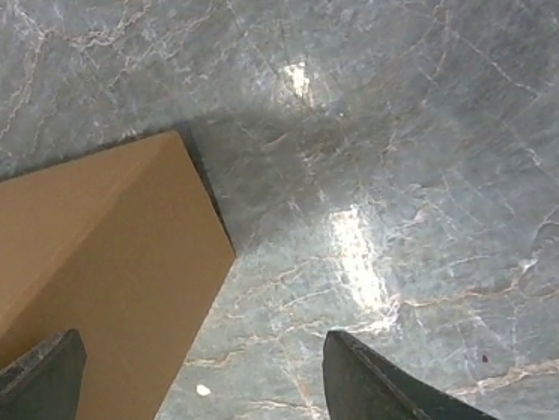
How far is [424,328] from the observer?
8.85 inches

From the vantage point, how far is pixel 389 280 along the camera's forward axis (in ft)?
0.731

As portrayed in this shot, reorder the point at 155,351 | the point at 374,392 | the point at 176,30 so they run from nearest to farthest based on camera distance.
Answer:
the point at 374,392 → the point at 155,351 → the point at 176,30

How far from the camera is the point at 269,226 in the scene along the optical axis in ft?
0.764

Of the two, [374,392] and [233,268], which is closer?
[374,392]

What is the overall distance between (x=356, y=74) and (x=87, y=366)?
12.5 cm

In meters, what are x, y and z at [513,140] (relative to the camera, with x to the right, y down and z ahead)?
(0.071, -0.021, 0.191)

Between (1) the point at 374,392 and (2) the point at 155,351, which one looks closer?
(1) the point at 374,392

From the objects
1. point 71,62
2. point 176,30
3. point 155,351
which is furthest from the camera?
point 71,62

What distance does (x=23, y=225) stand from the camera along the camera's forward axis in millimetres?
190

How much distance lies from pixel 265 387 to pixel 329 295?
2.40 inches

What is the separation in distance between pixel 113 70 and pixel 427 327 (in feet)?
0.514

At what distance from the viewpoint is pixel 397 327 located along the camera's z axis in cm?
22.8

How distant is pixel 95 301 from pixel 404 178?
111 millimetres

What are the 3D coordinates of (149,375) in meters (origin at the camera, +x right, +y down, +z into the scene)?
(-0.040, 0.051, 0.175)

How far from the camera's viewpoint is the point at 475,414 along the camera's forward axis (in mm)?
93

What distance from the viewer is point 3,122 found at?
0.264 m

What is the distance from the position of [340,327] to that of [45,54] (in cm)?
16.6

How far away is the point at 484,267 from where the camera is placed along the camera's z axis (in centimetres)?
20.8

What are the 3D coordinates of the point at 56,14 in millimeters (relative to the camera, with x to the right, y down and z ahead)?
(-89, -78, 233)

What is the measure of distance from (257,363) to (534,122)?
5.77 inches

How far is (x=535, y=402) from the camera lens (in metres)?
0.219

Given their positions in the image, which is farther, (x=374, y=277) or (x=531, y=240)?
(x=374, y=277)
